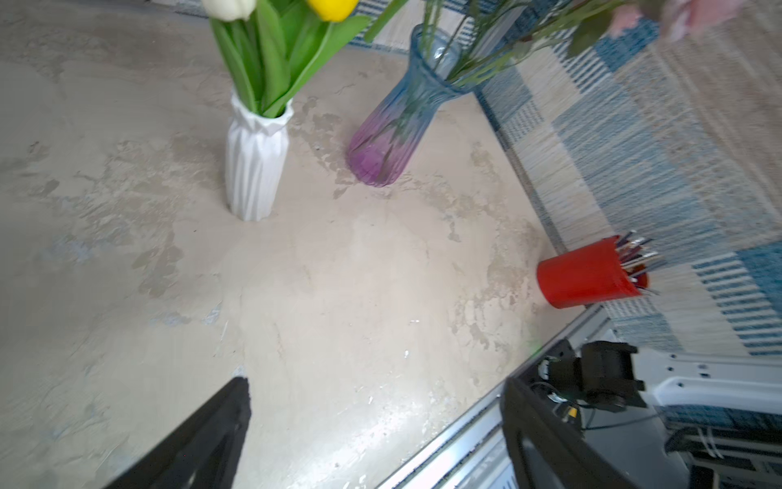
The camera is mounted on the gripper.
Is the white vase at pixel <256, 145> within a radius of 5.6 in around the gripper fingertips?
No
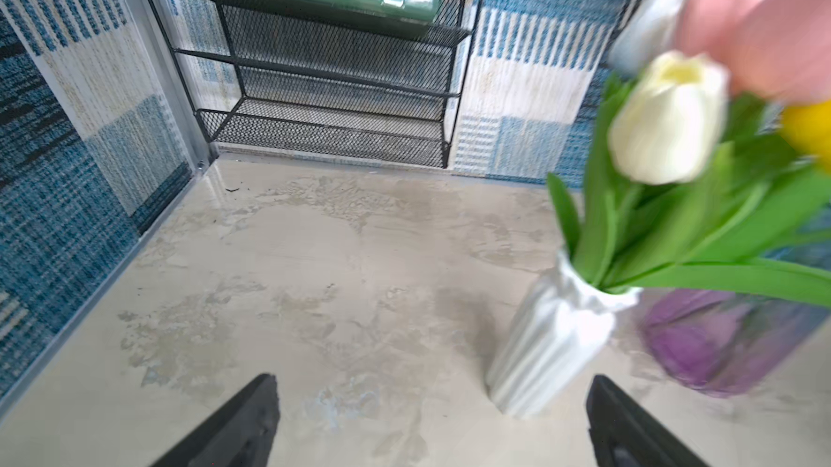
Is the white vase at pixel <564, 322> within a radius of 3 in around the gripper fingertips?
No
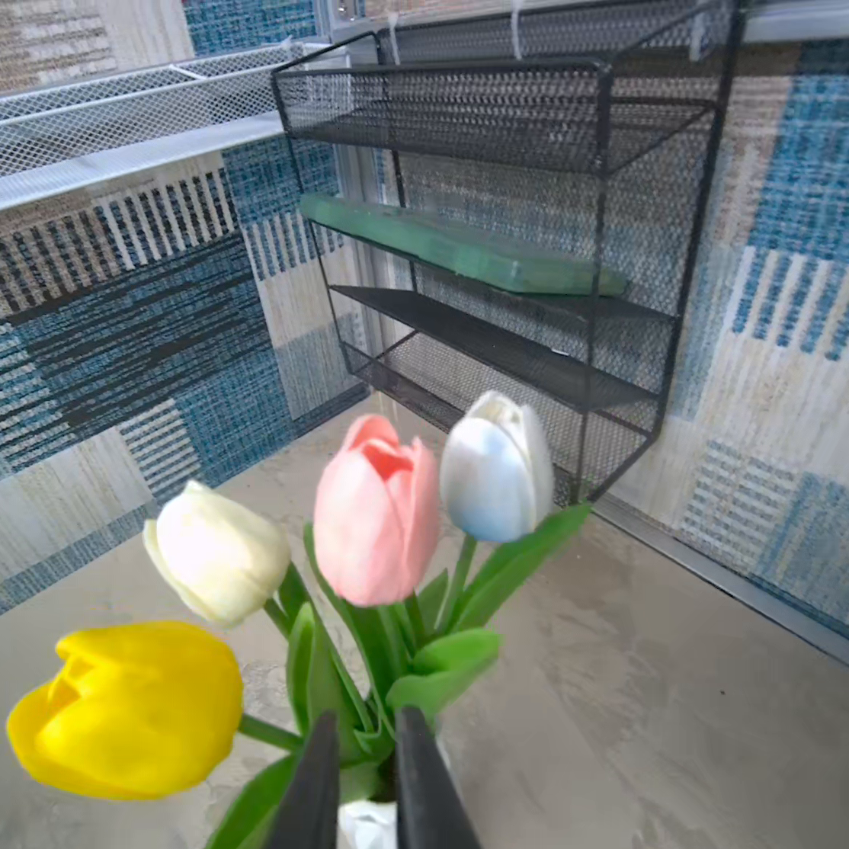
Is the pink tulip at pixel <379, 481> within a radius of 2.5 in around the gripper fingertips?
Yes
